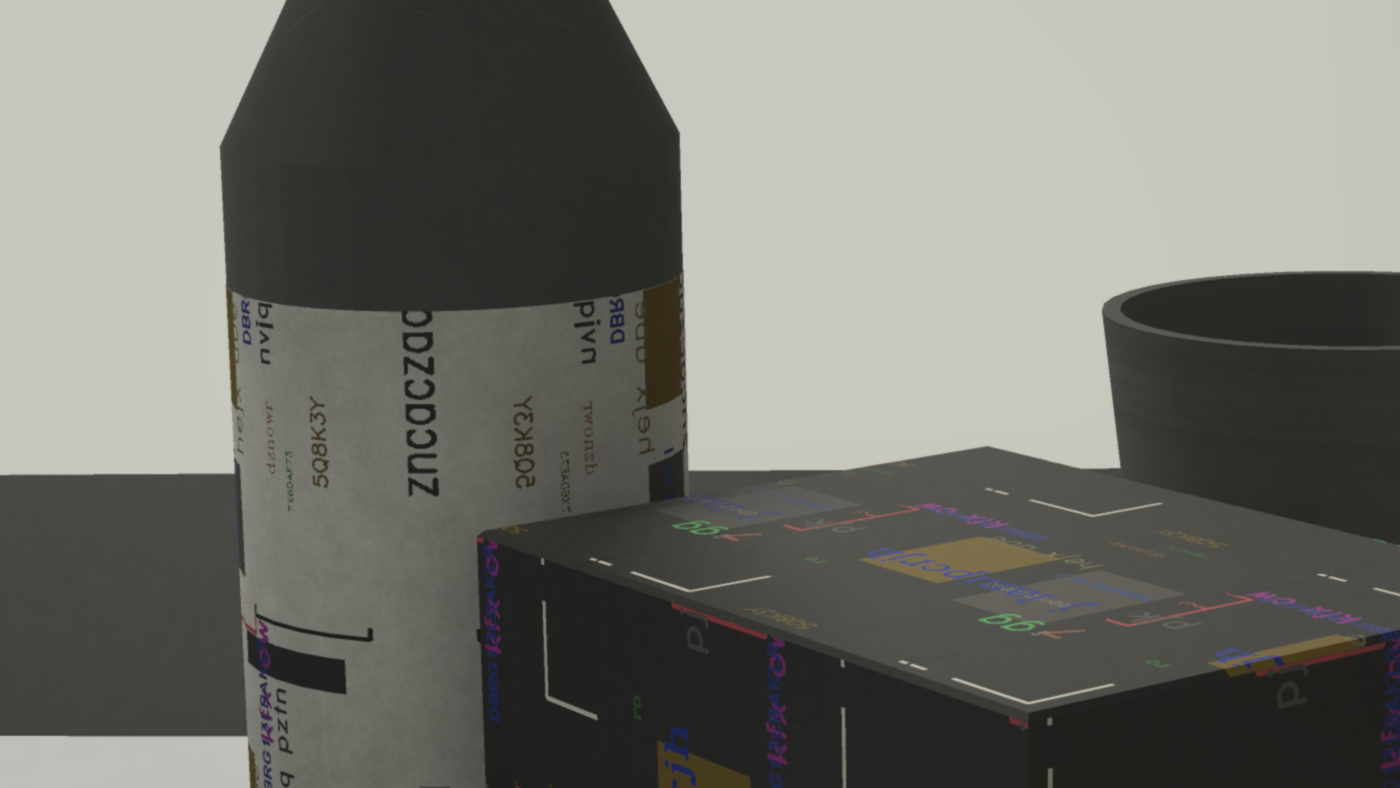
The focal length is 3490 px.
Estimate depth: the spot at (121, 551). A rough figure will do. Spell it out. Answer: Four hundred sixty-four centimetres.
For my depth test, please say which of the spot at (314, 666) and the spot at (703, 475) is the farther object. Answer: The spot at (703, 475).
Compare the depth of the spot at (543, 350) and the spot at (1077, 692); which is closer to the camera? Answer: The spot at (1077, 692).
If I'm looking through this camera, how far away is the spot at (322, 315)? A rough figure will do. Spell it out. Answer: Forty-nine centimetres.
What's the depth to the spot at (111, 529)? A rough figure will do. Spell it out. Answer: Four hundred seventy-seven centimetres.
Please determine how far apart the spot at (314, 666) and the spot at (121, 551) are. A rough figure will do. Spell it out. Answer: Four hundred twenty centimetres.
